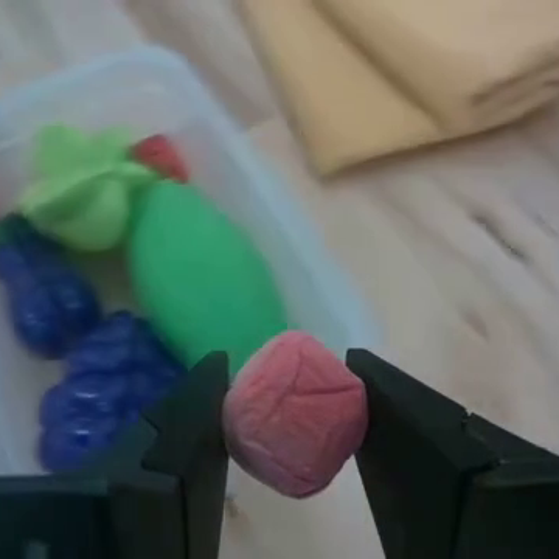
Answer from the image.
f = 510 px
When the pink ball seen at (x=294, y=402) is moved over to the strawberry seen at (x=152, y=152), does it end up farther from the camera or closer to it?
farther
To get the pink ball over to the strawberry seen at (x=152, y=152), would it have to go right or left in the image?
left
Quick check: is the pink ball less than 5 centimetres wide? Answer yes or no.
yes
